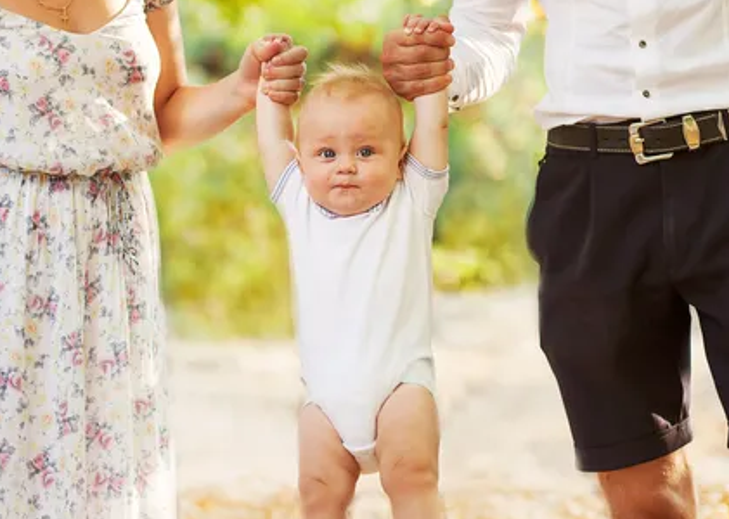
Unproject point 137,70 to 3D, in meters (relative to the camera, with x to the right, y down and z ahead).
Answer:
(-0.37, -0.31, 4.72)

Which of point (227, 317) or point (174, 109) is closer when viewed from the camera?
point (174, 109)

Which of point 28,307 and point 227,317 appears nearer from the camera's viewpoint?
point 28,307

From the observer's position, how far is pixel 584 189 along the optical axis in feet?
15.3

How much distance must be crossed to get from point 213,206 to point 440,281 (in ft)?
5.53

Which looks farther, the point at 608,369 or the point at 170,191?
the point at 170,191

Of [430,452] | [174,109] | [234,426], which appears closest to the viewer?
[430,452]

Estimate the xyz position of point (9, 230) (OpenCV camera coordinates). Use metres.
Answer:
(-0.56, -0.05, 4.59)

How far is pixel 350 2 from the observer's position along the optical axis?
12.8m

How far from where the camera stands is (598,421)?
4834mm

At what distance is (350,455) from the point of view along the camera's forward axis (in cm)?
434

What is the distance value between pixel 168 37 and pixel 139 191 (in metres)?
0.34

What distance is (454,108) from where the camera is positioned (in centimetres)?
472

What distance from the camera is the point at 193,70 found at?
16708 millimetres

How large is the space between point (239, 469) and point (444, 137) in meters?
9.39

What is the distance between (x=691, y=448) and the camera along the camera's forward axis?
13.3 metres

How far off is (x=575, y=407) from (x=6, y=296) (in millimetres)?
993

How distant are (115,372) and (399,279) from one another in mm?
694

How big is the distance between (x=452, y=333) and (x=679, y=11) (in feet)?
39.7

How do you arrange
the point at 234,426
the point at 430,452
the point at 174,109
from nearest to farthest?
1. the point at 430,452
2. the point at 174,109
3. the point at 234,426

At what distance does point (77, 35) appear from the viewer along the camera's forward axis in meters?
4.58

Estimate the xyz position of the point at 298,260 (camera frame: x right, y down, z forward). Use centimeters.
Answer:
(-10, 0, 438)

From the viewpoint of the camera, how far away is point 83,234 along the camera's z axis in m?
4.68
